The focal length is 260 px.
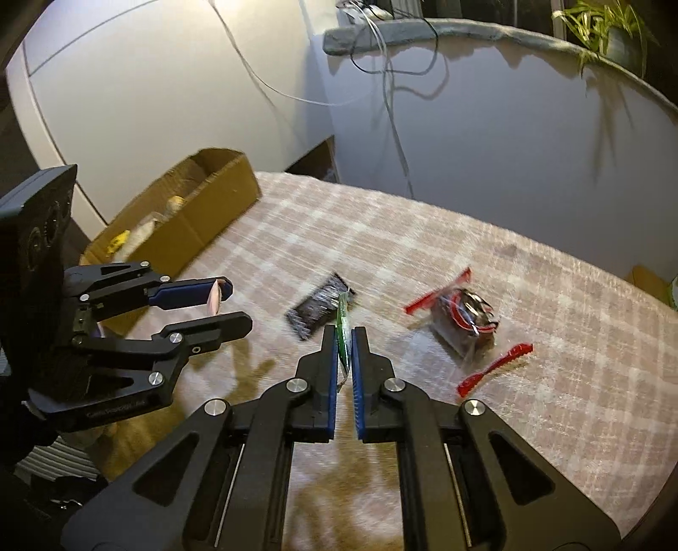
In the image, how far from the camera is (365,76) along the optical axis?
503mm

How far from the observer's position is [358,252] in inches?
8.47

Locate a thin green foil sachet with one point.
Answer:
(344, 328)

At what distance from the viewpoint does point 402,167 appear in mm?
653

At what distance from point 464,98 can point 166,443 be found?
62.6 cm

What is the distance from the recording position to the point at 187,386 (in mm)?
163

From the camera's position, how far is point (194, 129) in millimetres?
379

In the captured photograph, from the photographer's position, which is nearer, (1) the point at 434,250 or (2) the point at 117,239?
(1) the point at 434,250

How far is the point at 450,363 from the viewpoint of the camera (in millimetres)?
143

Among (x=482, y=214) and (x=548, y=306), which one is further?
(x=482, y=214)

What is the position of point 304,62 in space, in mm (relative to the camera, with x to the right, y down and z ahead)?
(-88, -509, 499)

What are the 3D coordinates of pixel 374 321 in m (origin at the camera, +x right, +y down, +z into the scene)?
(0.023, 0.036, 0.174)

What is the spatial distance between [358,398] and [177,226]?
24.0 centimetres

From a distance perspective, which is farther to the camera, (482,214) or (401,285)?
(482,214)

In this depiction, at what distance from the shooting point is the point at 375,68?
47.1 centimetres

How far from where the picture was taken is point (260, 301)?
8.01 inches

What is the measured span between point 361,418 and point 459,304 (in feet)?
0.296

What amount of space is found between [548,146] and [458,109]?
21.1 cm
